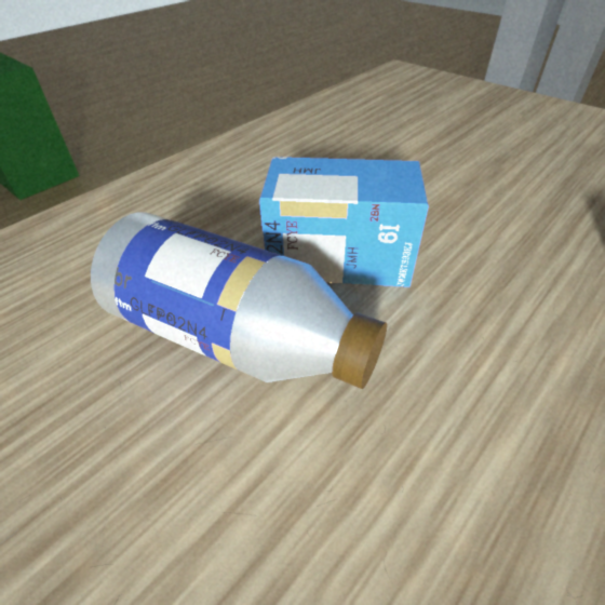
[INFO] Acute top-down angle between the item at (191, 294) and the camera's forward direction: 62°
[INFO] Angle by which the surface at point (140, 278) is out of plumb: 43°
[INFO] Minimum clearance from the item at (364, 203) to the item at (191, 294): 1.8 cm
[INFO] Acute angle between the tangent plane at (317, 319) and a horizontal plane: 35°
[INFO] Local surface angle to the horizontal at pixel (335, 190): 0°
